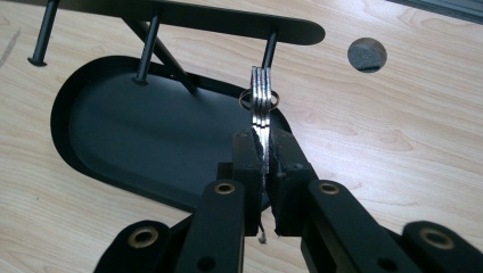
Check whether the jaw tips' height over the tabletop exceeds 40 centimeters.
nope
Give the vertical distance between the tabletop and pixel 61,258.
0.0 centimeters
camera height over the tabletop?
30.7 centimeters
